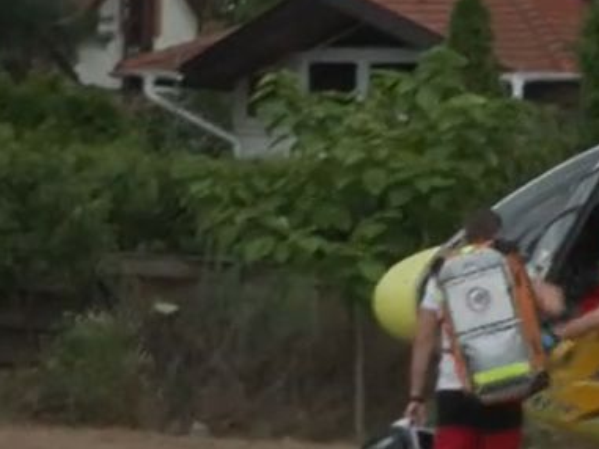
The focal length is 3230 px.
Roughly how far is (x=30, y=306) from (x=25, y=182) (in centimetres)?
100

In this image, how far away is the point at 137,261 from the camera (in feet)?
83.4

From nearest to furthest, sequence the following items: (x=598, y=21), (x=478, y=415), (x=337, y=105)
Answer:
(x=478, y=415), (x=337, y=105), (x=598, y=21)

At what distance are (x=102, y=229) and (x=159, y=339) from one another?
1021 millimetres

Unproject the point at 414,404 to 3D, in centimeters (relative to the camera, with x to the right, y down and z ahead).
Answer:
(54, 84, 1513)

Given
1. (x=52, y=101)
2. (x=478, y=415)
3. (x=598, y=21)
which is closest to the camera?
(x=478, y=415)

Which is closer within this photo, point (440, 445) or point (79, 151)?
point (440, 445)

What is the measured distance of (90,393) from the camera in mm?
24623

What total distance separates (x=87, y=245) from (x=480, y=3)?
8895mm

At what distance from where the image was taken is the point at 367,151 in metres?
23.6

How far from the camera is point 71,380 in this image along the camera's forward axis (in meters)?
24.7

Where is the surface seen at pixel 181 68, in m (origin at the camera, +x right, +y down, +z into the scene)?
(-1.54, -2.05, 42.19)

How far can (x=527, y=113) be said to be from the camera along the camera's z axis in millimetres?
25111

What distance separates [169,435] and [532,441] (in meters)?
2.93

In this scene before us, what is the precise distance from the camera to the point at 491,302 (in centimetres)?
1455

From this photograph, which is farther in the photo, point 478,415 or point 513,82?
point 513,82

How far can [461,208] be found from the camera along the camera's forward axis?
2346cm

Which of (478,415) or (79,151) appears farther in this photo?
(79,151)

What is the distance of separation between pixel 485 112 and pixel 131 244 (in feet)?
13.0

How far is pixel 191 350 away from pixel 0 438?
2.11 meters

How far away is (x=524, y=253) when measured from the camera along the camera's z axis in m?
16.1

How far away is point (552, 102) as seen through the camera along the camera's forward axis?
131 ft

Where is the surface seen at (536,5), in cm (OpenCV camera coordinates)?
(312, -288, 4246)
